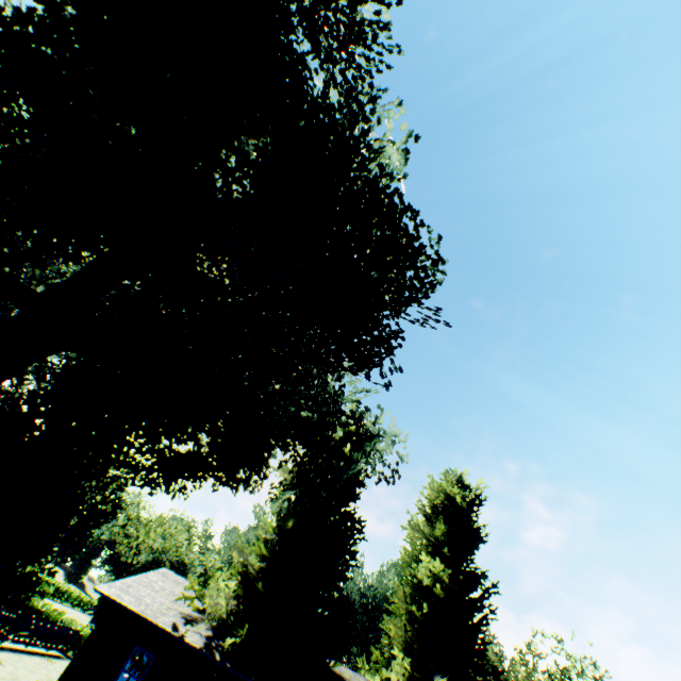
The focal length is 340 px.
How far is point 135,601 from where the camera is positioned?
1548cm

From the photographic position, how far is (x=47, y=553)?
709 centimetres

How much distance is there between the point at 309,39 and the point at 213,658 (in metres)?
24.9

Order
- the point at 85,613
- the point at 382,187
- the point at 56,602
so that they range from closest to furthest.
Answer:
the point at 382,187, the point at 56,602, the point at 85,613

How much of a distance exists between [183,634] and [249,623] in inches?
140

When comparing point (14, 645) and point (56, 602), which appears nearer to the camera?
point (14, 645)

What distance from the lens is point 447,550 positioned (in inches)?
1152

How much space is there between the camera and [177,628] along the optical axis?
14883 mm

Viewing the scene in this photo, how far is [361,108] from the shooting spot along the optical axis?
14.8 metres

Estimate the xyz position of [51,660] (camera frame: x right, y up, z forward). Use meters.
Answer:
(-20.67, -22.87, 24.36)

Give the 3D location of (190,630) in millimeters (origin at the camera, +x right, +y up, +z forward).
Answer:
(-6689, -12973, 15234)

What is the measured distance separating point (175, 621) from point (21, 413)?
47.1 ft

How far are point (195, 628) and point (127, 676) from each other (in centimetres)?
932

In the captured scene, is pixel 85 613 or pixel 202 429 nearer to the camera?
pixel 202 429

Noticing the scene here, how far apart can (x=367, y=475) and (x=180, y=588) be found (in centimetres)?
1223

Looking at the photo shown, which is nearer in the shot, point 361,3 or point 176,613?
point 361,3

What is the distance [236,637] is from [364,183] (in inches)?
820

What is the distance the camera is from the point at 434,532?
30438mm

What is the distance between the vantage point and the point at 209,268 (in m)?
22.5

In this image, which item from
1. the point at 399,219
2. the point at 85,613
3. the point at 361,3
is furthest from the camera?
the point at 85,613

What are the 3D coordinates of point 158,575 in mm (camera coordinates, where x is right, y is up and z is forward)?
(-10476, -13469, 19547)

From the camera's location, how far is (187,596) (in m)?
17.3

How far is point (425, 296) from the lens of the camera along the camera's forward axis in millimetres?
14602
